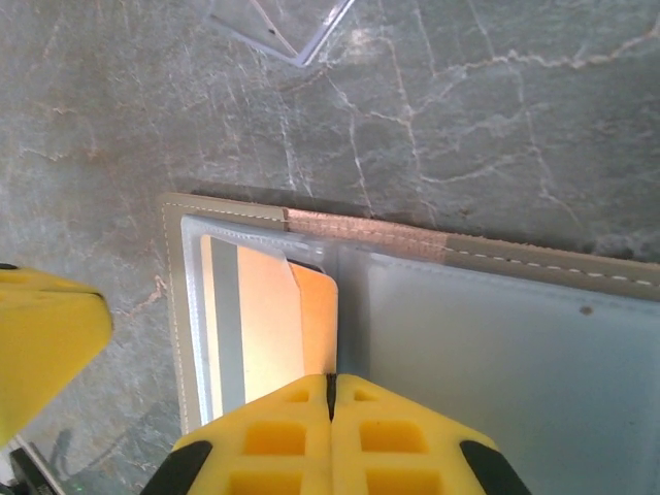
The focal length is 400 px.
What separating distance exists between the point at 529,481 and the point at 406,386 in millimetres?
29

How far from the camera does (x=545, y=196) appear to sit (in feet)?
0.23

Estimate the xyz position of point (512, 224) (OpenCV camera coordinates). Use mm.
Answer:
(33, -4, 75)

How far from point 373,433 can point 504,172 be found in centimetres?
5.3

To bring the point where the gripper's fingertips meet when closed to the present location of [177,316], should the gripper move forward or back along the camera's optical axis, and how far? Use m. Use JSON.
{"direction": "forward", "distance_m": 0.062}

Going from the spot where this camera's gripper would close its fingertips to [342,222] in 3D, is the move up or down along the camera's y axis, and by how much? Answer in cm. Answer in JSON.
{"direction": "up", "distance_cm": 4.0}

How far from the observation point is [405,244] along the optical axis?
0.284 feet

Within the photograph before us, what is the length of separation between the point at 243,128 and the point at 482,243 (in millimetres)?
73

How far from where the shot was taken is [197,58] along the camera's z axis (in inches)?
4.69

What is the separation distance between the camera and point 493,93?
0.237 ft

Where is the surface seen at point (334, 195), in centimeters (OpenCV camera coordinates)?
(0.0, -1.2, 9.9)

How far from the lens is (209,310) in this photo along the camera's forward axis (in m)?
0.14

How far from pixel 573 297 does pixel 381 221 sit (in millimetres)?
41

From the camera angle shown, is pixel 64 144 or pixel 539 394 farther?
pixel 64 144

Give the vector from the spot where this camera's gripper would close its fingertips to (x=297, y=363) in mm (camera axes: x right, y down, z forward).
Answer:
(-10, -2, 18)

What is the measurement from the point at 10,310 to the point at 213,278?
5.3 cm

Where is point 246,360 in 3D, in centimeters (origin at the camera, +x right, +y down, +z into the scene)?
(-2.8, 3.7, 12.8)

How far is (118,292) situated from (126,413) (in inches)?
2.91

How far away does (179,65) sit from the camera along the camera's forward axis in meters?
0.12

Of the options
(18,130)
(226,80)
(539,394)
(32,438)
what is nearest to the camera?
(539,394)

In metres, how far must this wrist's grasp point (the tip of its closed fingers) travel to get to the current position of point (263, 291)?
0.04

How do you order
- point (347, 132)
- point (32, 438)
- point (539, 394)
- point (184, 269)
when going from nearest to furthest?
point (539, 394) → point (347, 132) → point (184, 269) → point (32, 438)

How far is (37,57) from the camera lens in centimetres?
18.8

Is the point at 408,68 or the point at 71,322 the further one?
the point at 71,322

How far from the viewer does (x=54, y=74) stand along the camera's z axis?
0.18 metres

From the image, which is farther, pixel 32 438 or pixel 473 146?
pixel 32 438

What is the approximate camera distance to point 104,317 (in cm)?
11.9
